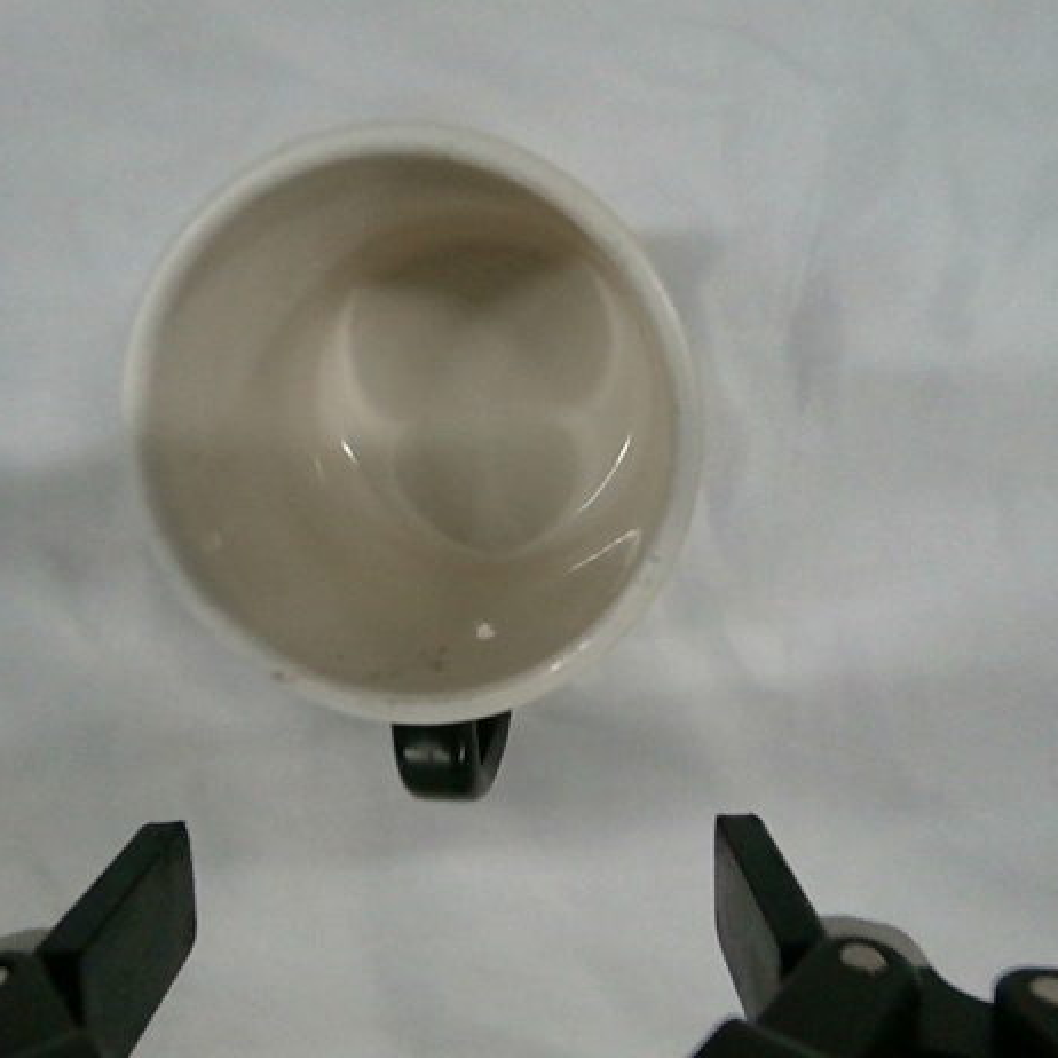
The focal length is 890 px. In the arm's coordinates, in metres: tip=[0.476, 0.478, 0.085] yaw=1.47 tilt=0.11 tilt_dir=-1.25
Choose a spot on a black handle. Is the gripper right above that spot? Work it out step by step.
Black handle: pixel (445, 761)
Going straight down, the gripper lands at: (482, 746)
Gap right in the image ≈ -0.008 m
Gap up in the image ≈ -0.003 m
Image right, in the arm's axes = (cos(yaw), sin(yaw)) = (cos(1.47), sin(1.47)) = (0.101, 0.995)
Image up, in the arm's axes = (-sin(yaw), cos(yaw)) = (-0.995, 0.101)
Move = gap right × image right + gap up × image up = -0.008 × (0.101, 0.995) + (-0.003) × (-0.995, 0.101) = (0.002, -0.008) m
Goal = tip + move = (0.476, 0.478) + (0.002, -0.008) = (0.478, 0.470) m
Distance to move = √(0.002² + (-0.008)²) = 0.008 m
Lined up (within 0.02 m)? 0.008 < 0.02, so yes
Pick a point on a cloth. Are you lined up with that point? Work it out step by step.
Cloth: pixel (928, 198)
Going straight down, the gripper lands at: (482, 746)
Gap right in the image ≈ 0.103 m
Gap up in the image ≈ 0.124 m
Image right, in the arm's axes = (cos(yaw), sin(yaw)) = (cos(1.47), sin(1.47)) = (0.101, 0.995)
Image up, in the arm's axes = (-sin(yaw), cos(yaw)) = (-0.995, 0.101)
Move = gap right × image right + gap up × image up = 0.103 × (0.101, 0.995) + 0.124 × (-0.995, 0.101) = (-0.113, 0.115) m
Goal = tip + move = (0.476, 0.478) + (-0.113, 0.115) = (0.363, 0.593) m
Distance to move = √((-0.113)² + 0.115²) = 0.161 m
Lined up (within 0.02 m)? 0.161 ≥ 0.02, so no
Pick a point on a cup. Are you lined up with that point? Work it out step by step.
Cup: pixel (413, 422)
Going straight down, the gripper lands at: (482, 746)
Gap right in the image ≈ -0.018 m
Gap up in the image ≈ 0.073 m
Image right, in the arm's axes = (cos(yaw), sin(yaw)) = (cos(1.47), sin(1.47)) = (0.101, 0.995)
Image up, in the arm's axes = (-sin(yaw), cos(yaw)) = (-0.995, 0.101)
Move = gap right × image right + gap up × image up = -0.018 × (0.101, 0.995) + 0.073 × (-0.995, 0.101) = (-0.074, -0.011) m
Goal = tip + move = (0.476, 0.478) + (-0.074, -0.011) = (0.402, 0.467) m
Distance to move = √((-0.074)² + (-0.011)²) = 0.075 m
Lined up (within 0.02 m)? 0.075 ≥ 0.02, so no
